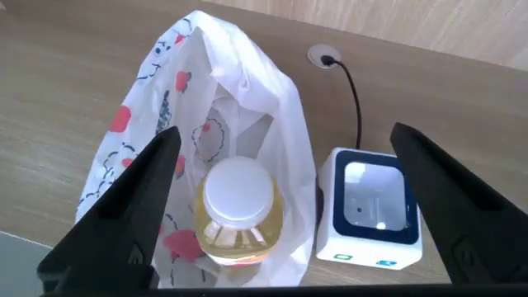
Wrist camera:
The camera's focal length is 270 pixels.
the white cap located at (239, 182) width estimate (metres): 0.039
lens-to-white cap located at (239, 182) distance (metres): 0.152
